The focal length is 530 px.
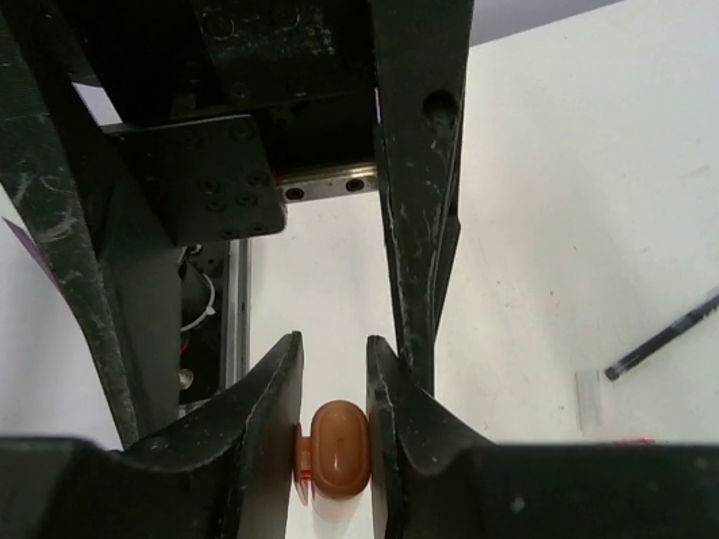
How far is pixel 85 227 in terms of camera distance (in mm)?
117

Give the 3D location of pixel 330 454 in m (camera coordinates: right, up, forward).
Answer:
(-0.007, -0.043, 0.120)

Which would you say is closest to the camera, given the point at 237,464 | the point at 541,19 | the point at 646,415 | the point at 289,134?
the point at 237,464

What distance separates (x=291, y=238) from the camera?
0.537m

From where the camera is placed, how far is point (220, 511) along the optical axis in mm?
62

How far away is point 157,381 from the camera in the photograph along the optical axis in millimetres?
139

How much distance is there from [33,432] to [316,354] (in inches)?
11.43

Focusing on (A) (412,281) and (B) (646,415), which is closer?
(A) (412,281)

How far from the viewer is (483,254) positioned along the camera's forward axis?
1.520 ft

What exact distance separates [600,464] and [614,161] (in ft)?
1.659

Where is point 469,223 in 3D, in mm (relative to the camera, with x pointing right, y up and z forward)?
(100, 42, 485)

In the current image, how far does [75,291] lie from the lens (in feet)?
0.393

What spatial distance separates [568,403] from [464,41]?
1.081 ft

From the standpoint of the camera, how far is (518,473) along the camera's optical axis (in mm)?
35

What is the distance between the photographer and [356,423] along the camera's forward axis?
124mm

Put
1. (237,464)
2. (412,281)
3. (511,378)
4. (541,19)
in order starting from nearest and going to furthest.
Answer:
(237,464), (412,281), (511,378), (541,19)

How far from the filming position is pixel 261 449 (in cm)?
8.6

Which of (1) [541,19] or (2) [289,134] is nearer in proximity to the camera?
(2) [289,134]

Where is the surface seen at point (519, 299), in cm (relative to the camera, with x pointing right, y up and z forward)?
(13.0, -2.4, 43.0)

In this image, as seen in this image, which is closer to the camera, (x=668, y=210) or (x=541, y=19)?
(x=668, y=210)

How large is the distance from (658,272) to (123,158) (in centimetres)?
39.9

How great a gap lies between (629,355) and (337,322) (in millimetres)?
232

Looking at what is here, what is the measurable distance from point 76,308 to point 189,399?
0.362m
